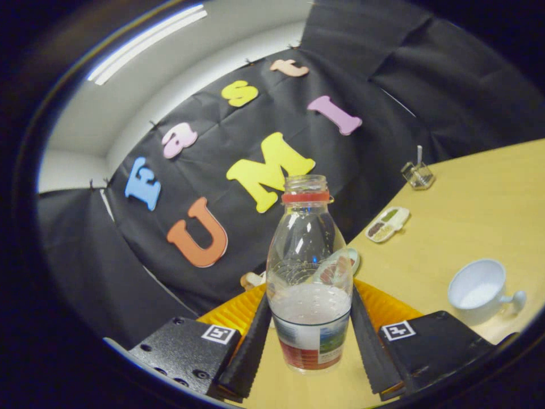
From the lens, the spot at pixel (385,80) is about 27.6 in away.
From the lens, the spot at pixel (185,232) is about 33.4 in away.
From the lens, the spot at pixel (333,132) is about 31.5 in away.
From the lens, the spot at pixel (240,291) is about 30.6 in away.
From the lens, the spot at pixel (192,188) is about 34.4 in away.
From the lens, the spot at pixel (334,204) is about 30.1 in away.
